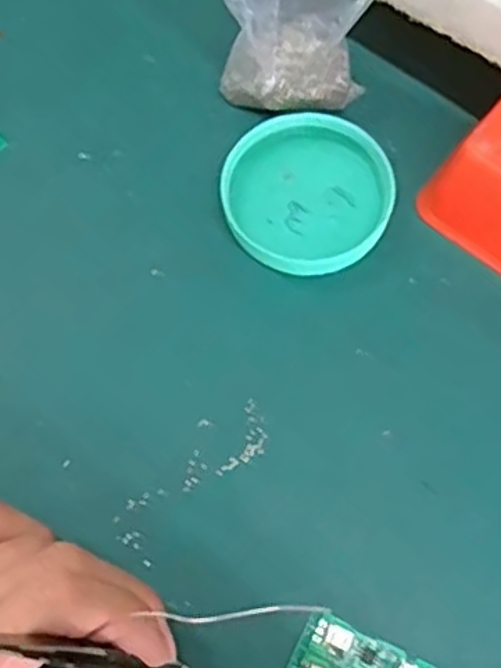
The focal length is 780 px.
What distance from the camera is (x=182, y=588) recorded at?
267 millimetres

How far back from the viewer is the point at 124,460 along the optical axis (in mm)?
284

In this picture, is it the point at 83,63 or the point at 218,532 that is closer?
the point at 218,532

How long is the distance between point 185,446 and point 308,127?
5.44 inches

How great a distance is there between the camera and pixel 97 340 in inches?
12.03

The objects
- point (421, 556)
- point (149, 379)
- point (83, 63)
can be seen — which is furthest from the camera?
point (83, 63)

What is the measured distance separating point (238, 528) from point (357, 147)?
0.16 meters

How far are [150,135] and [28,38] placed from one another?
0.249 ft

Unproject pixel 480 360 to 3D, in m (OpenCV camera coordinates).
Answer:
(0.087, 0.010, 0.293)

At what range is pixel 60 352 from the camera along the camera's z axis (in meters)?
0.30

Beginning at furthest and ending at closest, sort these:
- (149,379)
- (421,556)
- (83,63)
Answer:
(83,63) > (149,379) > (421,556)

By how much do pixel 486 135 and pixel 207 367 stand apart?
132 mm

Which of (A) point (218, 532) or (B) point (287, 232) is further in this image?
(B) point (287, 232)

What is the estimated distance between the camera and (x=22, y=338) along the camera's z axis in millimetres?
308

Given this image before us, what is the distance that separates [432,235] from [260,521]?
0.13 meters

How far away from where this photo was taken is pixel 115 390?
29.7 cm

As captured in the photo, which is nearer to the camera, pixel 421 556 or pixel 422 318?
pixel 421 556

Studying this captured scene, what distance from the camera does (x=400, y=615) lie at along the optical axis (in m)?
0.26

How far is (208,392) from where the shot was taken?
0.957 ft

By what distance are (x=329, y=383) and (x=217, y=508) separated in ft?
0.20

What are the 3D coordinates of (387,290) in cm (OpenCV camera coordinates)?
(5.4, -1.7, 30.5)

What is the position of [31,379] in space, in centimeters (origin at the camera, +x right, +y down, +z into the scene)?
(-8.3, 1.8, 30.1)

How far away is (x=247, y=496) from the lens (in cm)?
27.8
